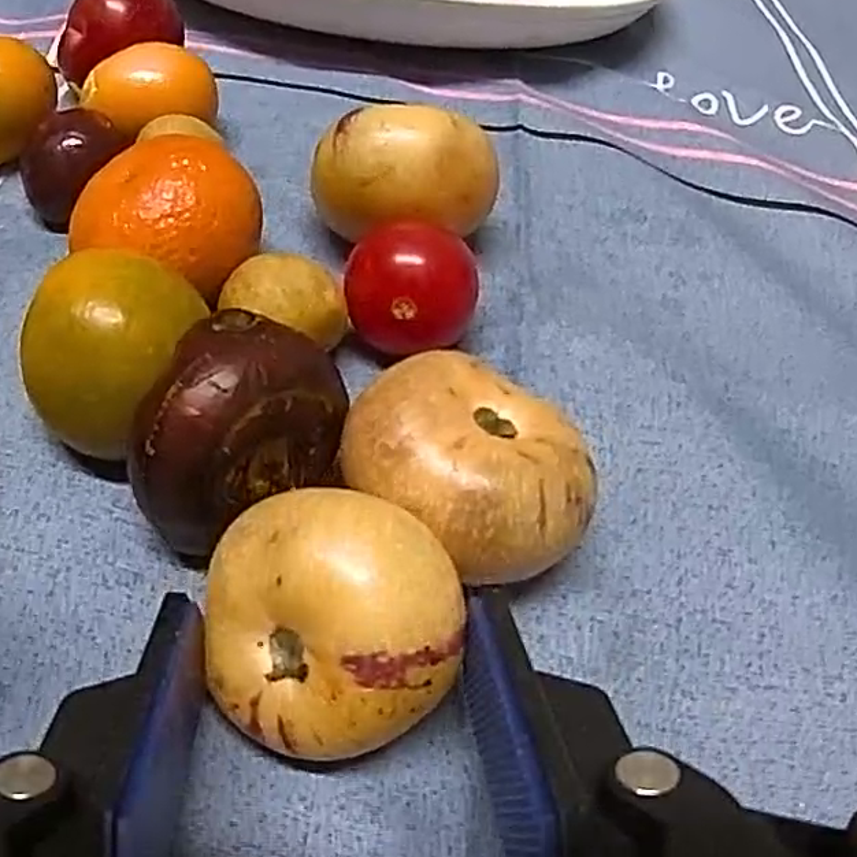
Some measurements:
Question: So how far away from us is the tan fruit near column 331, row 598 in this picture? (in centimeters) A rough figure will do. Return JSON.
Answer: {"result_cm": 11}

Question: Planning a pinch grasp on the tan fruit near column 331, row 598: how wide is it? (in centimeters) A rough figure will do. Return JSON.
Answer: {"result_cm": 4}

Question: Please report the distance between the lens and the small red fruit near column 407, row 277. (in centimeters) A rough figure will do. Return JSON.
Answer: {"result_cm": 17}

